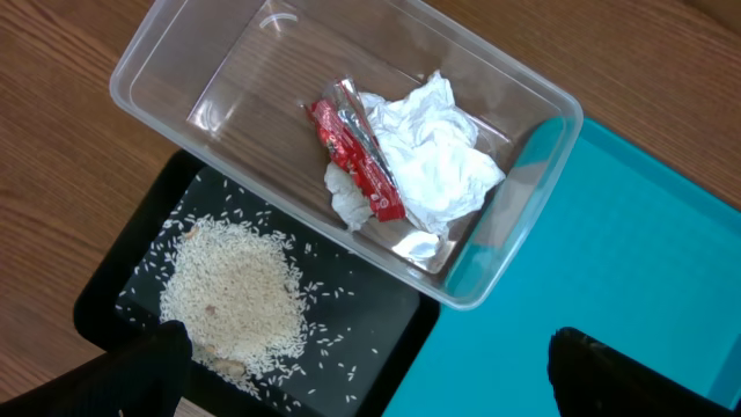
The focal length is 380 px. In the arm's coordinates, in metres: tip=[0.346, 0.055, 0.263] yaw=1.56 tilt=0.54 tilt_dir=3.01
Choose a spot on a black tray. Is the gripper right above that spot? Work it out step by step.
Black tray: pixel (389, 314)
Going straight down, the gripper lands at: (349, 266)
Gap right in the picture ≈ 0.039 m
Gap up in the picture ≈ -0.046 m
Picture right, in the arm's axes = (cos(yaw), sin(yaw)) = (cos(1.56), sin(1.56)) = (0.011, 1.000)
Picture up, in the arm's axes = (-sin(yaw), cos(yaw)) = (-1.000, 0.011)
Move = gap right × picture right + gap up × picture up = 0.039 × (0.011, 1.000) + (-0.046) × (-1.000, 0.011) = (0.046, 0.038) m
Target = tip + move = (0.346, 0.055) + (0.046, 0.038) = (0.392, 0.093) m
Distance to move = √(0.046² + 0.038²) = 0.060 m
Lined up (within 0.02 m)? 0.060 ≥ 0.02, so no
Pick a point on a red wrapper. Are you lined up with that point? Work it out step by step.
Red wrapper: pixel (336, 111)
Going straight down, the gripper lands at: (349, 266)
Gap right in the picture ≈ -0.015 m
Gap up in the picture ≈ 0.136 m
Picture right, in the arm's axes = (cos(yaw), sin(yaw)) = (cos(1.56), sin(1.56)) = (0.011, 1.000)
Picture up, in the arm's axes = (-sin(yaw), cos(yaw)) = (-1.000, 0.011)
Move = gap right × picture right + gap up × picture up = -0.015 × (0.011, 1.000) + 0.136 × (-1.000, 0.011) = (-0.136, -0.014) m
Target = tip + move = (0.346, 0.055) + (-0.136, -0.014) = (0.210, 0.041) m
Distance to move = √((-0.136)² + (-0.014)²) = 0.137 m
Lined up (within 0.02 m)? 0.137 ≥ 0.02, so no
